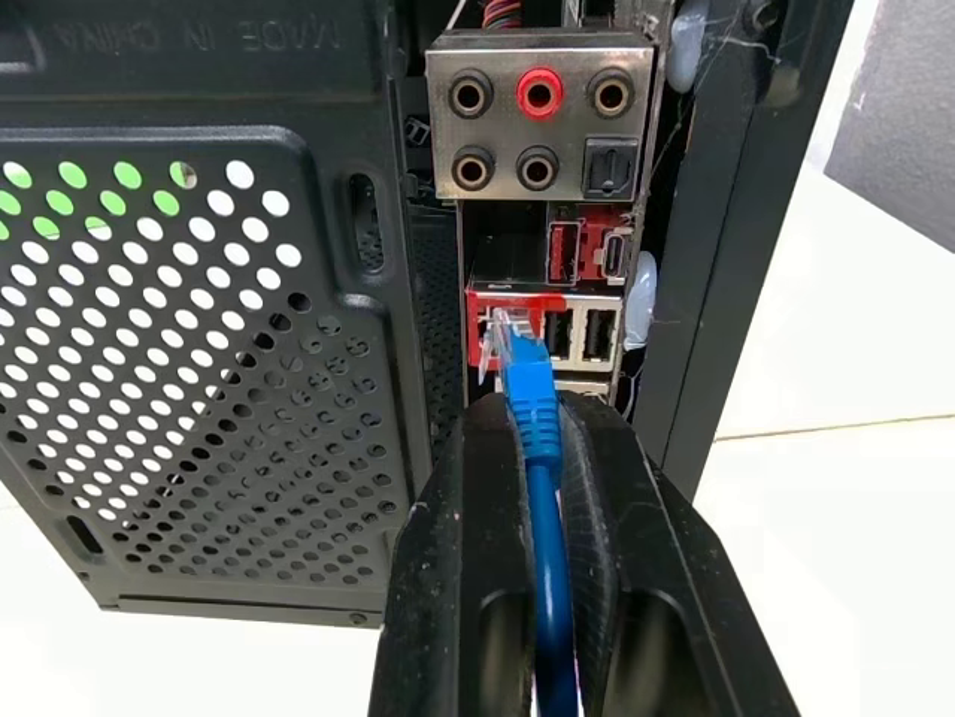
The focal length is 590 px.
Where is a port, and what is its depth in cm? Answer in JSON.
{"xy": [608, 157], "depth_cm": 10.6}
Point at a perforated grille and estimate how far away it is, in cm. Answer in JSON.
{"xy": [197, 407], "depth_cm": 14.4}
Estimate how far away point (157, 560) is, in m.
0.185
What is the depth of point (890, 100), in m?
0.543
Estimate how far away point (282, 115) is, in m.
0.102
